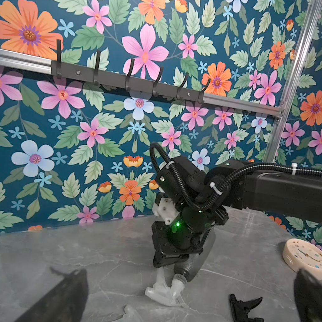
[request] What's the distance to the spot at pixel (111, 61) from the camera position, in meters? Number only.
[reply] 0.552
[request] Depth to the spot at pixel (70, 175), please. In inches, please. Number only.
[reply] 24.8
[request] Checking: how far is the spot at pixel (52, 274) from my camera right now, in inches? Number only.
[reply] 19.2
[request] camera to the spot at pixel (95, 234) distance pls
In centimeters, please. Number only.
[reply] 61.8
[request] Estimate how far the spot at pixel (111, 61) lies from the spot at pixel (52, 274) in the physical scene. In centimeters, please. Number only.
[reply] 47.5
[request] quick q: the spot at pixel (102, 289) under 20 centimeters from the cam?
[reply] no
